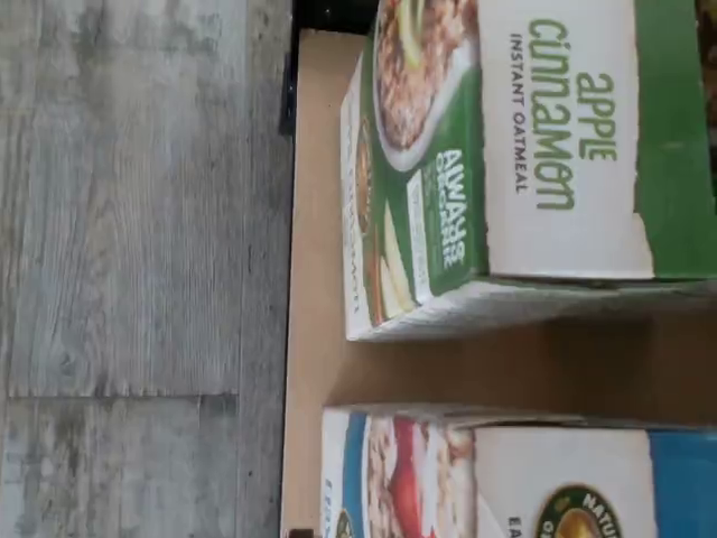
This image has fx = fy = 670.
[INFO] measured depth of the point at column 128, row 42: 44.7 cm
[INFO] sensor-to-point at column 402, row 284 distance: 21.9 cm
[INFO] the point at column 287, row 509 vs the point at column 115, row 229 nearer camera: the point at column 287, row 509
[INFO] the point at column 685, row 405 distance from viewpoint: 36.2 cm
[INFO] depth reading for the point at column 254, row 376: 42.0 cm
